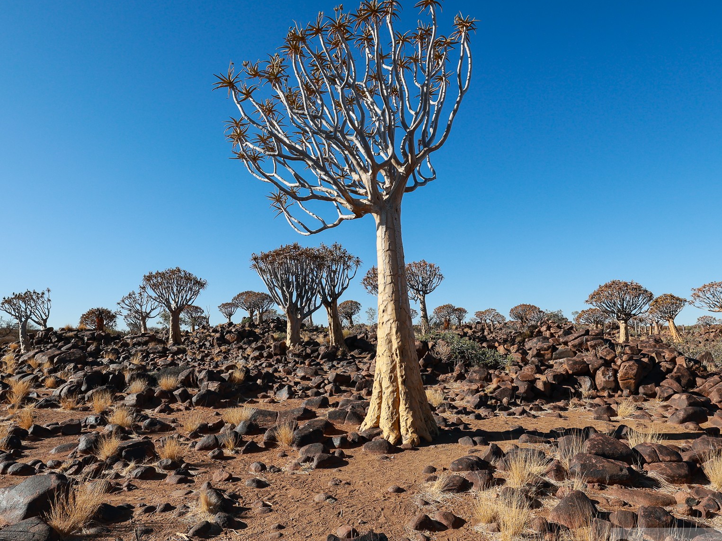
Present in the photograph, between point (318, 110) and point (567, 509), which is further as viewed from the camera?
point (318, 110)

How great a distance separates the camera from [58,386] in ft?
44.9

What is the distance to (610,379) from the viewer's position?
11.4 m

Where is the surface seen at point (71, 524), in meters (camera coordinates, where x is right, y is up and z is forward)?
(-2.93, -2.58, 4.56)

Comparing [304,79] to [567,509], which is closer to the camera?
[567,509]

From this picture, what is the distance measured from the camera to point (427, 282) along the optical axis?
32862 mm

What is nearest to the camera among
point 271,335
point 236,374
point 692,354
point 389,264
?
point 389,264

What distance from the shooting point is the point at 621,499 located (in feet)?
16.7

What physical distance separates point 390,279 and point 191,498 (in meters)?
4.47

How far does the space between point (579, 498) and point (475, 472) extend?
4.50 feet

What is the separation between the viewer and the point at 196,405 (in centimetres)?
1155

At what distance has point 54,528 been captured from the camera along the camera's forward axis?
4480 millimetres

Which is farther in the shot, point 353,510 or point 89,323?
point 89,323

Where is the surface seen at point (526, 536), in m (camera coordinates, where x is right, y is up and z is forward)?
(1.56, -2.52, 4.29)

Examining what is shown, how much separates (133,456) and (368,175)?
607 centimetres

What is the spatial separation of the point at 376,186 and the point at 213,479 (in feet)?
17.6

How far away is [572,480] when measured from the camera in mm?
5631

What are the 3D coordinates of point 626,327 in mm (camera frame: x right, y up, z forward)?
(13530, -2912, 23347)

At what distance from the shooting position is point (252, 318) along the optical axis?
126ft

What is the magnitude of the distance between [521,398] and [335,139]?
24.5 ft

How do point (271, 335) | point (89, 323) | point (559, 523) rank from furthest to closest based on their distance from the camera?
1. point (89, 323)
2. point (271, 335)
3. point (559, 523)

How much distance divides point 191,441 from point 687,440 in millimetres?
8575

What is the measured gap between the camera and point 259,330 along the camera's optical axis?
1032 inches
